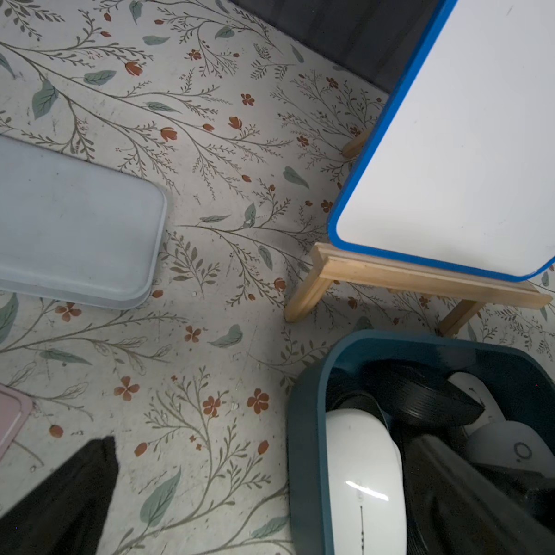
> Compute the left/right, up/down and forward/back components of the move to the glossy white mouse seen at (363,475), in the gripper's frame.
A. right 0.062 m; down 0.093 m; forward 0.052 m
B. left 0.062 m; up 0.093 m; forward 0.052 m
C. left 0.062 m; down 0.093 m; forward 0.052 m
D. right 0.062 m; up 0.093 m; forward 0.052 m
A.
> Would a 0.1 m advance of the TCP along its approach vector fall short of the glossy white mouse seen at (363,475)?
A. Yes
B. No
B.
